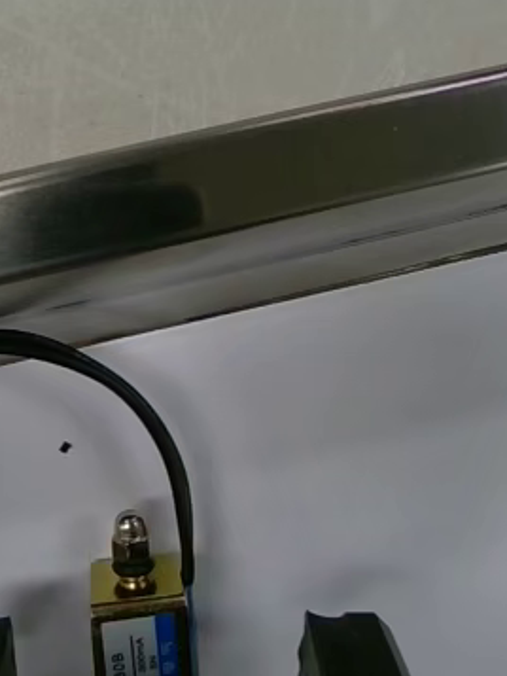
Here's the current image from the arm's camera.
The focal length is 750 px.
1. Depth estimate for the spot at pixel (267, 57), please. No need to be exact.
About 4 in
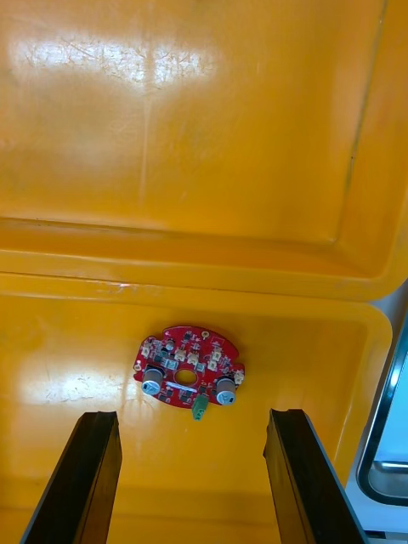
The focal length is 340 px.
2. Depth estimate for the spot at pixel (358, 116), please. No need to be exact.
About 9 in
